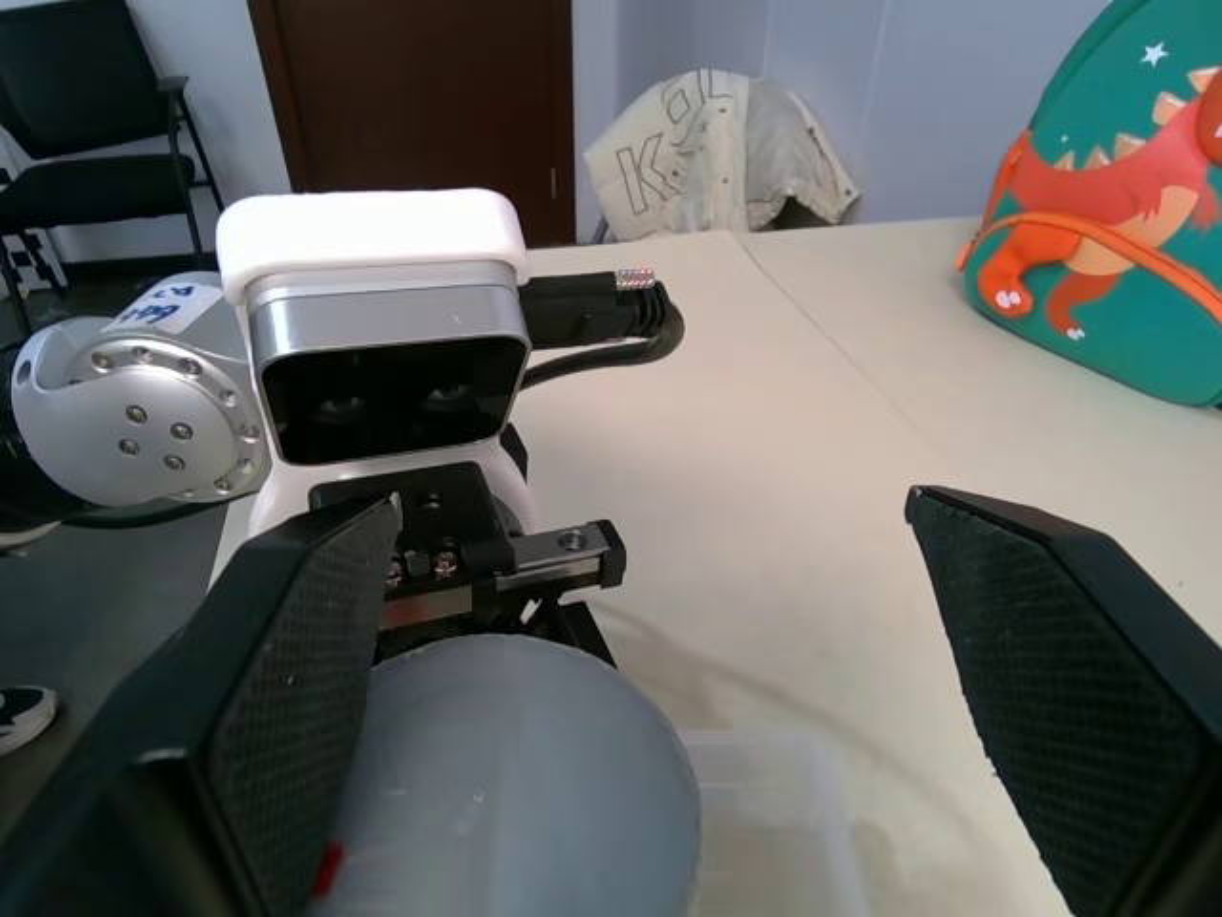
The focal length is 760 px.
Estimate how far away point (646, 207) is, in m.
1.388
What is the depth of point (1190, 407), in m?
0.471
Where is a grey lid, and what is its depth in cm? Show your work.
Position in the image: (501, 782)
Endpoints: (350, 775), (694, 775)
Span in the image = 694 - 350 = 344 px
Real span ≈ 4.0 cm
Depth = focal length · real span / span in the image = 760 · 4.0 / 344 = 8.8 cm
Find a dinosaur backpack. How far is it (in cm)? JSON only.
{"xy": [1119, 211], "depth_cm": 48.0}
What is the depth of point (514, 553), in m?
0.143
